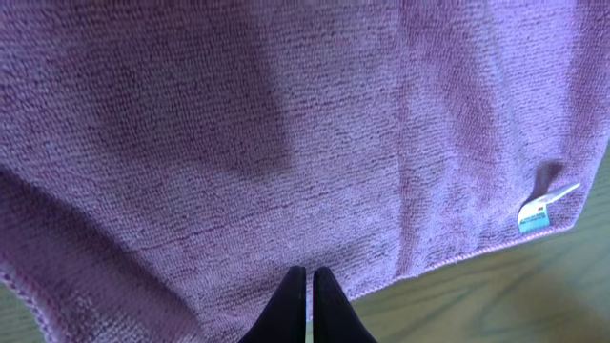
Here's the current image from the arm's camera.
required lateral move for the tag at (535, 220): Right.
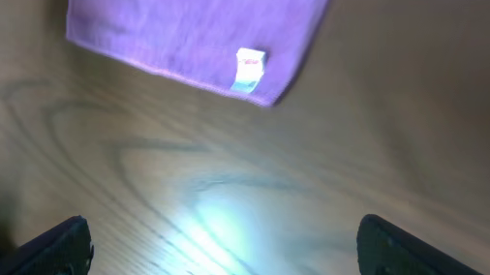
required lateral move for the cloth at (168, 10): Left.
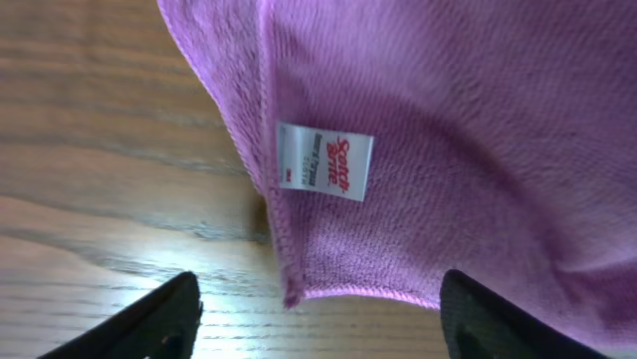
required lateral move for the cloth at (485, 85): Right.
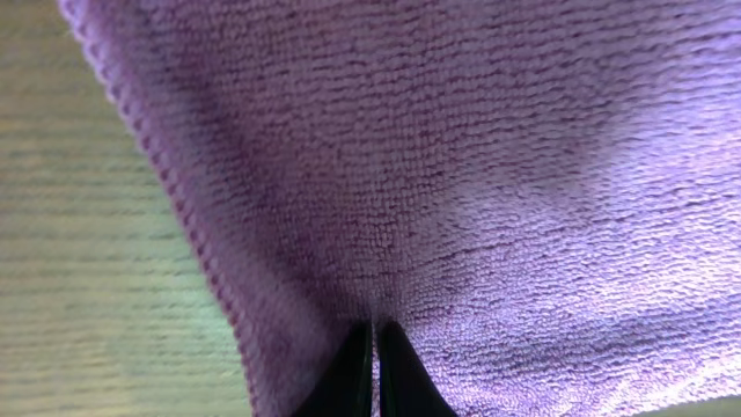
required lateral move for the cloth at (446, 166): Right.
